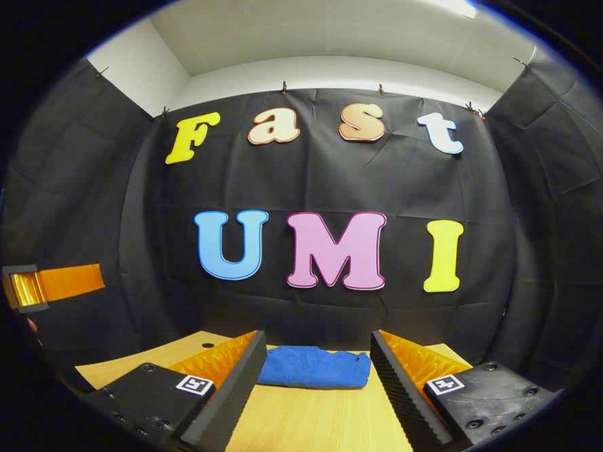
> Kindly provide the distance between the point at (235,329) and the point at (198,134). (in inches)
41.4 inches.
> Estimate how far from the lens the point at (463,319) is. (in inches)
25.0 inches.
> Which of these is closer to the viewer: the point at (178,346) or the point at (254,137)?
The point at (178,346).
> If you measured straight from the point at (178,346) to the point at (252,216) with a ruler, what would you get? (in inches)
27.8 inches.
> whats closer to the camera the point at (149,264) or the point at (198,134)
The point at (149,264).
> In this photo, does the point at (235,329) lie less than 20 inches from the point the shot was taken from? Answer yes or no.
No.
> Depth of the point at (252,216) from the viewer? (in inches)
32.8 inches.
